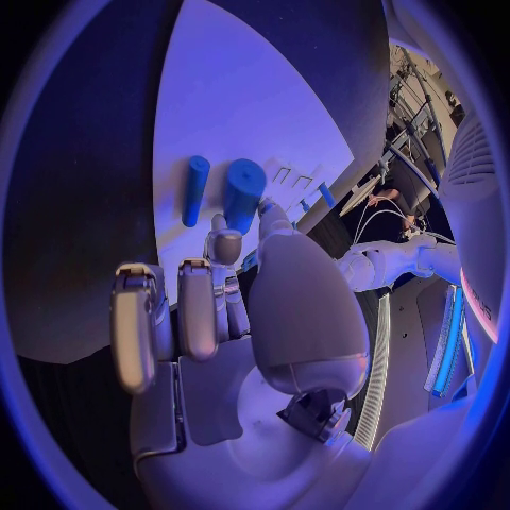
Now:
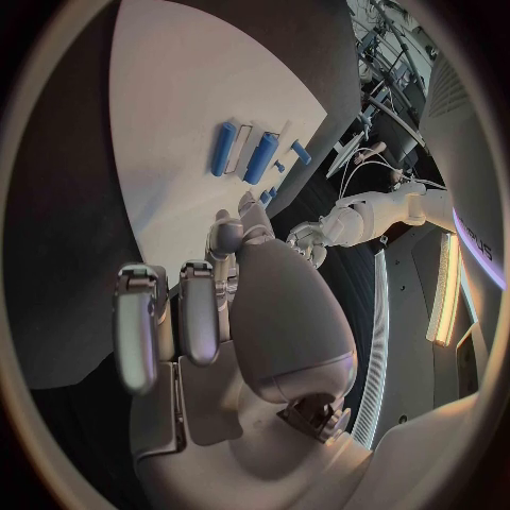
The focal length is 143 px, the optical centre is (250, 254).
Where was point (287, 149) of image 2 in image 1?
[314, 190]
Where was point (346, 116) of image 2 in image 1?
[369, 162]
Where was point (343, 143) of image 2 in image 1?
[360, 185]
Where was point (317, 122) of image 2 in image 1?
[343, 166]
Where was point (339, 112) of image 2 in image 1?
[363, 158]
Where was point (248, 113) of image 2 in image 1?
[287, 154]
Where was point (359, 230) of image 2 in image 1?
[370, 277]
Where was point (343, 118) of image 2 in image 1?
[365, 164]
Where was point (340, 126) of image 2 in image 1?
[361, 171]
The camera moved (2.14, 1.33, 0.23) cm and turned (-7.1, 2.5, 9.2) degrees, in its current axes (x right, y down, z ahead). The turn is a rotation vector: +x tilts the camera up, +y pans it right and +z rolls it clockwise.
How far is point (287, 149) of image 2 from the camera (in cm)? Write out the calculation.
In image 1: (314, 190)
Lens distortion: too large to triangulate
Depth by eye ≈ 24.2 cm
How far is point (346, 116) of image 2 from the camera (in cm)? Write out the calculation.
In image 1: (369, 162)
Lens distortion: too large to triangulate
Depth by eye ≈ 33.3 cm
